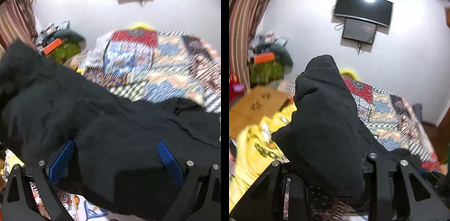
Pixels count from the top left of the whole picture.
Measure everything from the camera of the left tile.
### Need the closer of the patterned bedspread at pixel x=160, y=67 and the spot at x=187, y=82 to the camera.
spot at x=187, y=82

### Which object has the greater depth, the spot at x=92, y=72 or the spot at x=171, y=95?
spot at x=92, y=72

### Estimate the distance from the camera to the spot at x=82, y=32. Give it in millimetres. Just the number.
1237

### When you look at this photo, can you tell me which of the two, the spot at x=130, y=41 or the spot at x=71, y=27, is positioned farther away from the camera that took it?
spot at x=71, y=27

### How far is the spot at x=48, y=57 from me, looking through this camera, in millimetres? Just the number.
1233

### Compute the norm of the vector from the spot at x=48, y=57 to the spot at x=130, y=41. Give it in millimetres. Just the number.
1382

